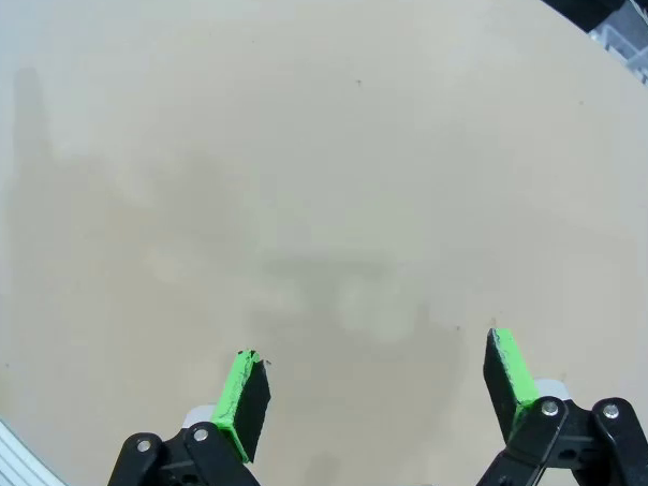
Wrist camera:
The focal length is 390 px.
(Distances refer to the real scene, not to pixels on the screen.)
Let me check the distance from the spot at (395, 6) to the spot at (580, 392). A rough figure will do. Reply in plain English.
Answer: Going straight from the spot at (395, 6) to the spot at (580, 392) covers 348 millimeters.
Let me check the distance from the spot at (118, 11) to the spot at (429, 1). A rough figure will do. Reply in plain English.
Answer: Going straight from the spot at (118, 11) to the spot at (429, 1) covers 278 millimeters.
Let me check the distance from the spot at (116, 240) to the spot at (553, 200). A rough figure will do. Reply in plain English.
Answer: Going straight from the spot at (116, 240) to the spot at (553, 200) covers 324 millimeters.
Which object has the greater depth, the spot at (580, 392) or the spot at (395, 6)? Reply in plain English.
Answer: Of the spot at (580, 392) and the spot at (395, 6), the one sitting further away is the spot at (395, 6).
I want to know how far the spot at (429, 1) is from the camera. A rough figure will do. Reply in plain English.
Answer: From the lens, the spot at (429, 1) is about 283 millimeters away.
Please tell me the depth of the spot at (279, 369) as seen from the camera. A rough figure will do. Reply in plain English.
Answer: Relative to the camera, the spot at (279, 369) sits at a depth of 240 millimeters.
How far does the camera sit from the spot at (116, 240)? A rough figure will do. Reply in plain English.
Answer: The picture puts the spot at (116, 240) at a depth of 247 millimeters.
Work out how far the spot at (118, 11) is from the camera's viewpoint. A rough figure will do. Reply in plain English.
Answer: Along the camera's viewing axis, the spot at (118, 11) is 274 millimeters out.
